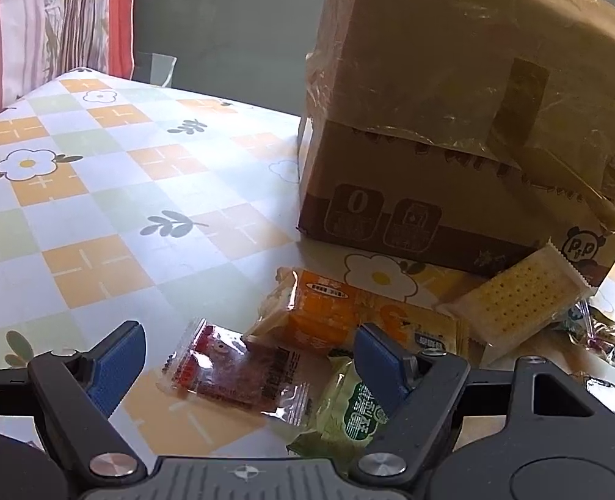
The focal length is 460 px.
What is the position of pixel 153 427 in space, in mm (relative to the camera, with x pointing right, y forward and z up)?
(-69, 193, -84)

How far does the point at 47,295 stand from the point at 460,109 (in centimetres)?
27.5

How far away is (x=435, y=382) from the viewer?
9.0 centimetres

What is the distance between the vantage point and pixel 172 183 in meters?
0.356

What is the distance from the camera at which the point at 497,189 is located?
0.305 meters

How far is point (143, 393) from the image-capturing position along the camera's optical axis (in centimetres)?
20.5

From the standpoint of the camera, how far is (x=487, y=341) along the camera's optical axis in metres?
0.271

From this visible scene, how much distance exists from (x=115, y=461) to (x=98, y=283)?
0.704ft

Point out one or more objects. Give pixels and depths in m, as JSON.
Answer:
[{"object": "green packet", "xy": [349, 413], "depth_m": 0.208}, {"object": "red packet", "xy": [237, 375], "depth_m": 0.225}, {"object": "taped cardboard box", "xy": [469, 89], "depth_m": 0.260}, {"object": "orange packet", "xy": [337, 310], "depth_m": 0.245}, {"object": "cracker packet", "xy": [516, 298], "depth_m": 0.289}, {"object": "flowered tablecloth", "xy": [25, 201], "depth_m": 0.290}]

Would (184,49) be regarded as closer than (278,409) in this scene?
No

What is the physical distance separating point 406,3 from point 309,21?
4.183ft

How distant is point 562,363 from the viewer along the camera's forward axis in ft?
0.966

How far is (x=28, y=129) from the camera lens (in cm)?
37.2

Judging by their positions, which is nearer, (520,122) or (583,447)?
(583,447)

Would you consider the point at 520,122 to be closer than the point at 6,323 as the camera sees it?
No

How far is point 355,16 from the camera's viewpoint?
24.1 centimetres

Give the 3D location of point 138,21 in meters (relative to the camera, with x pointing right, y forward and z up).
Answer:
(-0.538, 1.293, 0.752)

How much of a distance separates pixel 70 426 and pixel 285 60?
4.983 ft
